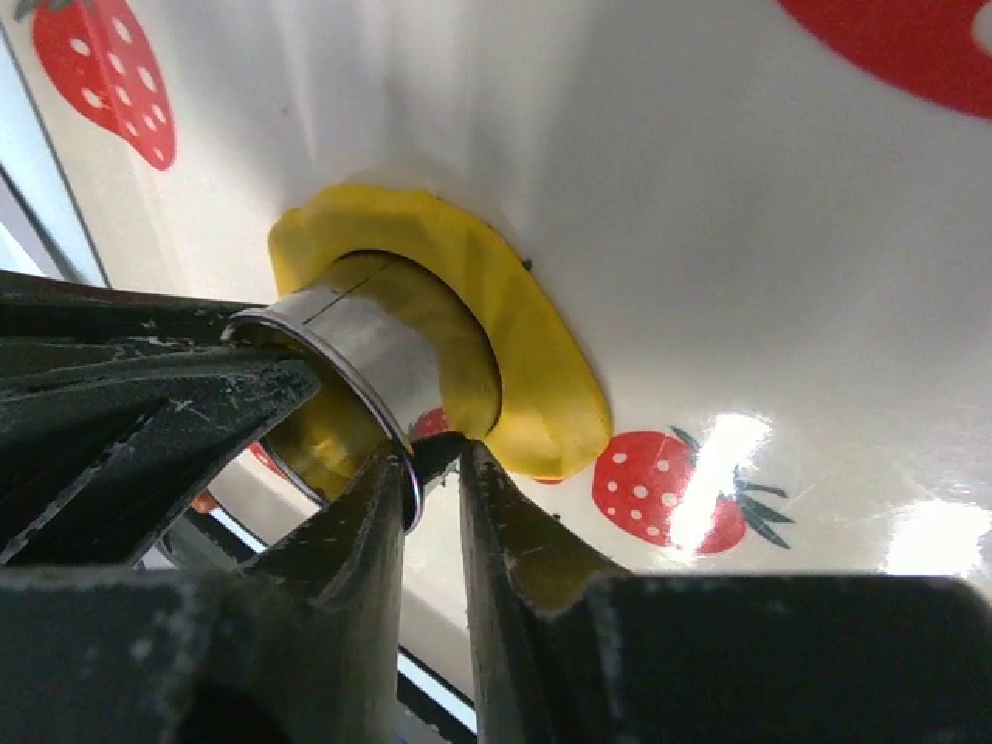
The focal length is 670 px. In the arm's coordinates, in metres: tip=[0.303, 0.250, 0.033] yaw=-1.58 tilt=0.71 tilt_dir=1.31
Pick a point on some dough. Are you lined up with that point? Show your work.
Dough: at (533, 357)
Spot straight below the gripper: (488, 403)
Gap right in the picture ≈ 0.013 m
Gap up in the picture ≈ 0.024 m
Picture right, in the arm's axes = (cos(yaw), sin(yaw)) = (cos(-1.58), sin(-1.58)) = (-0.009, -1.000)
Picture up, in the arm's axes = (-sin(yaw), cos(yaw)) = (1.000, -0.009)
Move = gap right * picture right + gap up * picture up = 0.013 * (-0.009, -1.000) + 0.024 * (1.000, -0.009) = (0.024, -0.013) m
Goal = tip + move = (0.303, 0.250) + (0.024, -0.013) = (0.327, 0.237) m
Distance to move = sqrt(0.024^2 + (-0.013)^2) = 0.027 m
Lined up (within 0.02 m)? 0.027 >= 0.02, so no
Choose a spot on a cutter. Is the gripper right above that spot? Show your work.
Cutter: at (355, 334)
Spot straight below the gripper: (488, 403)
Gap right in the picture ≈ -0.015 m
Gap up in the picture ≈ 0.029 m
Picture right, in the arm's axes = (cos(yaw), sin(yaw)) = (cos(-1.58), sin(-1.58)) = (-0.009, -1.000)
Picture up, in the arm's axes = (-sin(yaw), cos(yaw)) = (1.000, -0.009)
Move = gap right * picture right + gap up * picture up = -0.015 * (-0.009, -1.000) + 0.029 * (1.000, -0.009) = (0.029, 0.015) m
Goal = tip + move = (0.303, 0.250) + (0.029, 0.015) = (0.332, 0.265) m
Distance to move = sqrt(0.029^2 + 0.015^2) = 0.033 m
Lined up (within 0.02 m)? 0.033 >= 0.02, so no
